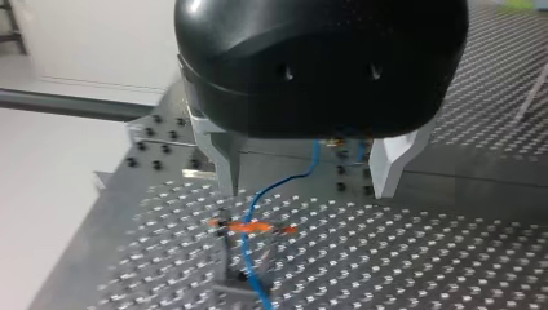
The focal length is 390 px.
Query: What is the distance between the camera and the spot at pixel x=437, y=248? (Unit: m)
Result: Around 0.391 m.
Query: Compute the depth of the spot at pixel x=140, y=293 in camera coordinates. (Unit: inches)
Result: Looks like 12.9 in.
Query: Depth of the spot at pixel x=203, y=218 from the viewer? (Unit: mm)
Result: That's 395 mm.
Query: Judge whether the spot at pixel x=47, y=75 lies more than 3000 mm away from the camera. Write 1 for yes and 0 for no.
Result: 0
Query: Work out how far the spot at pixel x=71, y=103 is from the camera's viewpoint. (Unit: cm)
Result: About 58.6 cm from the camera.
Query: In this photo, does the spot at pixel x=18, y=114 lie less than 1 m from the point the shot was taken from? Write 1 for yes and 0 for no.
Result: 0
